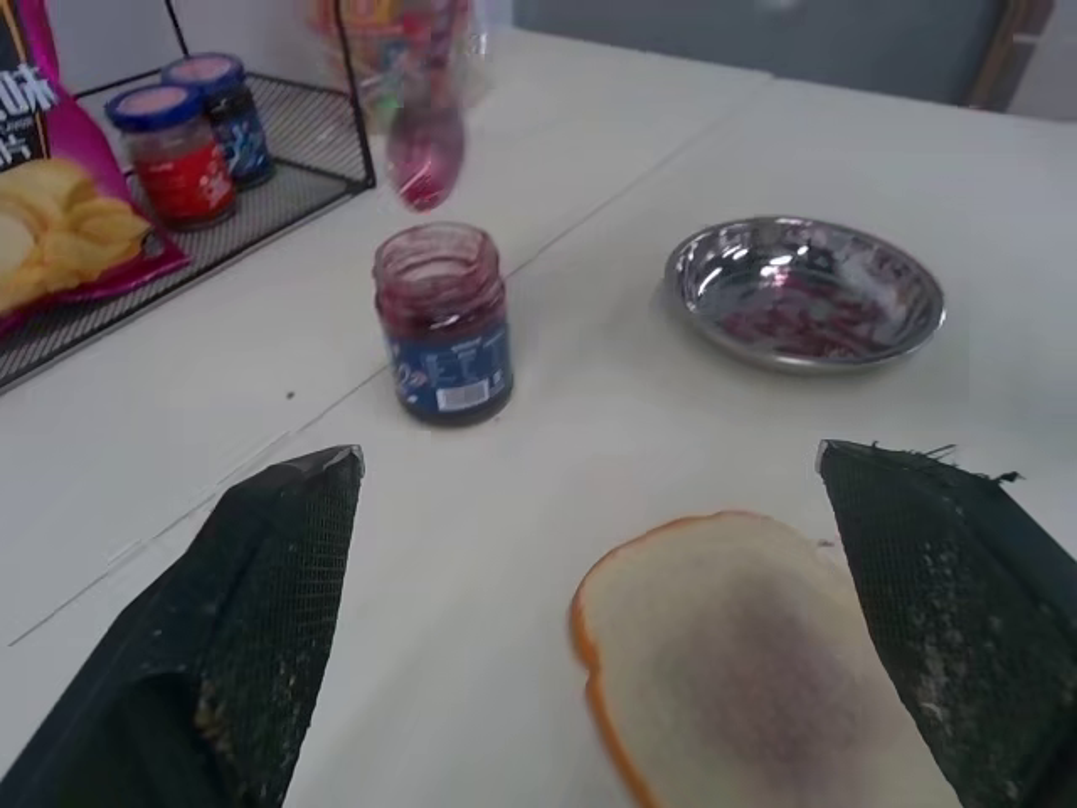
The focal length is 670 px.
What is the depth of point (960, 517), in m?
0.066
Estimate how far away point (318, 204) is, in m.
0.498
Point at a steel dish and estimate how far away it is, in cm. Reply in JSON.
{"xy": [806, 292], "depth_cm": 37.5}
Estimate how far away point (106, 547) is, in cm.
28.4
